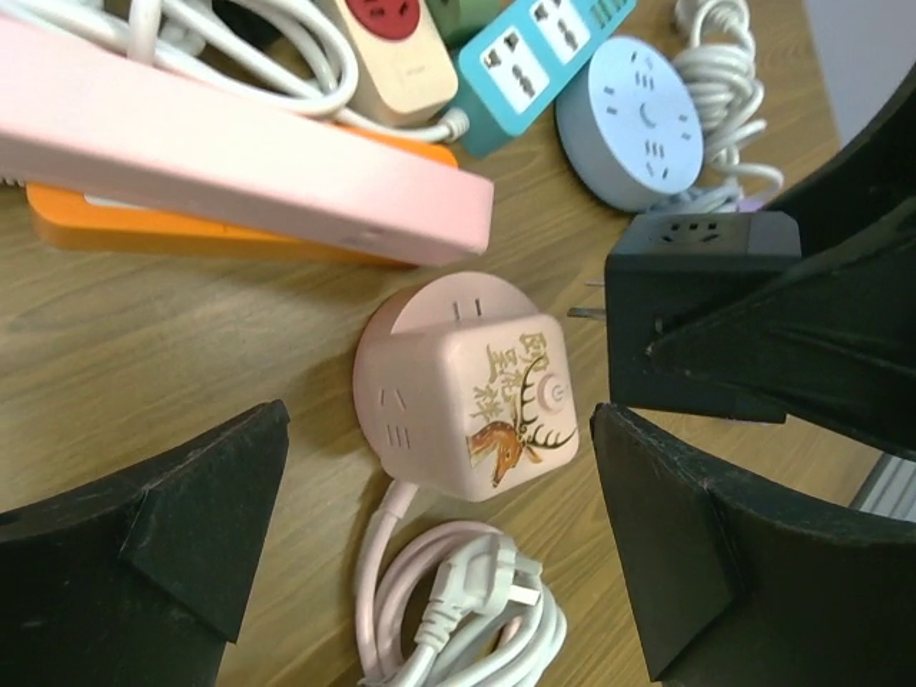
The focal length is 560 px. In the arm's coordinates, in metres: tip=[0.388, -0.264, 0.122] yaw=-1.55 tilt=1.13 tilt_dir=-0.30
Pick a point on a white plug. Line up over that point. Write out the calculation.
White plug: at (463, 394)
Going straight down, the gripper lands at: (311, 420)
Error right in the image ≈ 0.018 m
Error up in the image ≈ 0.007 m
Image right, in the arm's axes = (cos(yaw), sin(yaw)) = (cos(-1.55), sin(-1.55)) = (0.021, -1.000)
Image up, in the arm's axes = (-sin(yaw), cos(yaw)) = (1.000, 0.021)
Move = error right · image right + error up · image up = 0.018 · (0.021, -1.000) + 0.007 · (1.000, 0.021) = (0.007, -0.018) m
Goal = tip + move = (0.388, -0.264) + (0.007, -0.018) = (0.395, -0.282) m
Length of the move = √(0.007² + (-0.018)²) = 0.019 m
Lined up to begin with (within 0.02 m)? 0.019 < 0.02, so yes
